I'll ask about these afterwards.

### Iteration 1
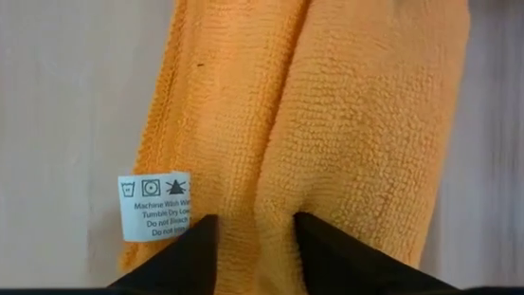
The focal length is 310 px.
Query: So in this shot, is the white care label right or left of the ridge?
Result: Left
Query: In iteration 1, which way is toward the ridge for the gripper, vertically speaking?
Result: Up

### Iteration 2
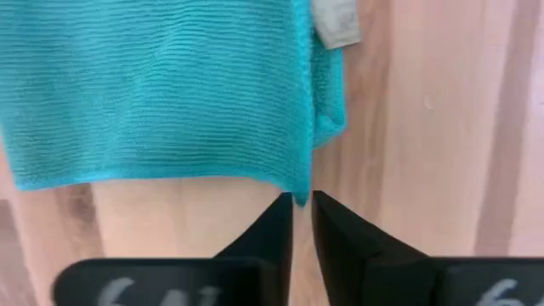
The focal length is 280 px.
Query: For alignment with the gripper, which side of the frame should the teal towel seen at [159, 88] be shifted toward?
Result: Right
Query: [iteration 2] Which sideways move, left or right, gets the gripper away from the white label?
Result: Left
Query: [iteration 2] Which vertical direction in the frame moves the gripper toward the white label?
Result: Up
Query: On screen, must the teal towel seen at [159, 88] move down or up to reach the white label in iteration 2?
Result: Up
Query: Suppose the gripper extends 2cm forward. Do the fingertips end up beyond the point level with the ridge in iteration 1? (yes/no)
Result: Yes
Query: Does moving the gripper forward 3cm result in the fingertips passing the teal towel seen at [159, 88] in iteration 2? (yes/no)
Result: Yes
